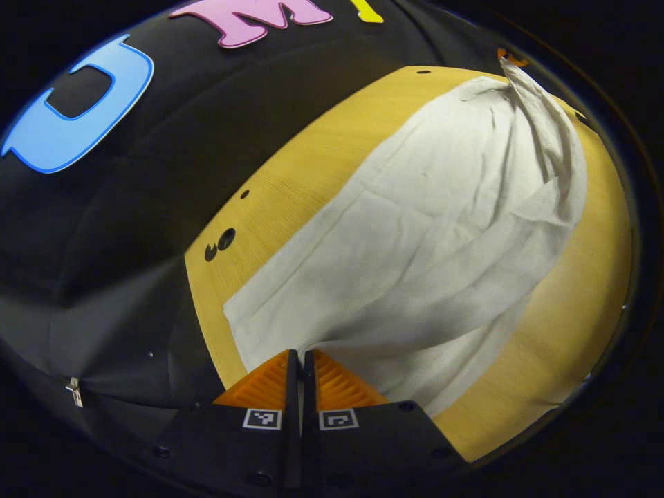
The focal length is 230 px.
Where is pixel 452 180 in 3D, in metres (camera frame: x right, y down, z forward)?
(0.147, -0.092, 0.227)

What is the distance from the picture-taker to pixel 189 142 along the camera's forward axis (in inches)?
11.78

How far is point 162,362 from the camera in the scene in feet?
1.147

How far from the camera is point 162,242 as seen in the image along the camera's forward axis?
39.1 cm

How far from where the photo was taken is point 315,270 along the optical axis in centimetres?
25.9

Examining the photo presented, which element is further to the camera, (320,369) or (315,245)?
(315,245)

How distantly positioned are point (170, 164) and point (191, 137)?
7.0cm

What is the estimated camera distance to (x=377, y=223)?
0.253 metres

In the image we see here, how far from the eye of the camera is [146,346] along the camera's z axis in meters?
0.341

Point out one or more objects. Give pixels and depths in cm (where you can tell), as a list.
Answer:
- wooden table (581,325)
- trousers (414,236): 22.0 cm

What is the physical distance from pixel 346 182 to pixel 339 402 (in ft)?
0.997

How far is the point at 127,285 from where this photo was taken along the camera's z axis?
34.4 centimetres

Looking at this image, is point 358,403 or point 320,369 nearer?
point 358,403

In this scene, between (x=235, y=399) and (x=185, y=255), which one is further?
(x=185, y=255)

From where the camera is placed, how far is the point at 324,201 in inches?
12.43

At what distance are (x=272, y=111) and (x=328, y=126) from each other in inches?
5.27

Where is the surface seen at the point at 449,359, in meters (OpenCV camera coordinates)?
(0.096, 0.096, 0.136)

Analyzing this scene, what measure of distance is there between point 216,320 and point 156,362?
29.9 cm
